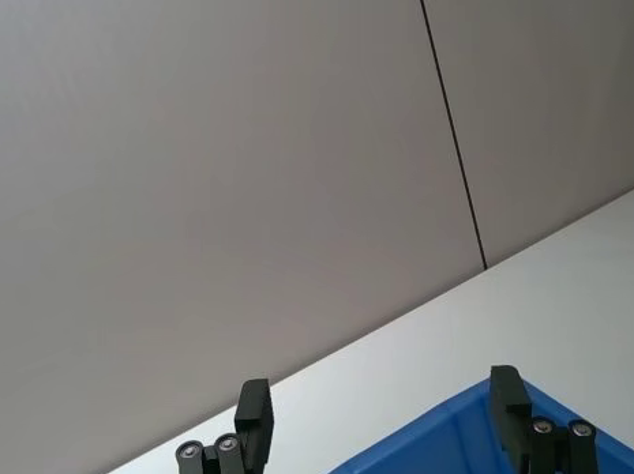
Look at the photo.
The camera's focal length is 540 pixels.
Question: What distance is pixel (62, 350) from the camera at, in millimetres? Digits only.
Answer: 491

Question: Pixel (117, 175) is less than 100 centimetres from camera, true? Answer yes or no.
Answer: Yes

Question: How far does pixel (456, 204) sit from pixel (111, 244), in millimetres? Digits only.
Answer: 373

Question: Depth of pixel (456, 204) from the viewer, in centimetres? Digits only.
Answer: 62.2

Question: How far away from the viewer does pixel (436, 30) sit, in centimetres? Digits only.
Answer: 56.6

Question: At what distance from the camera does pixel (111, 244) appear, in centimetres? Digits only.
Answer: 49.0

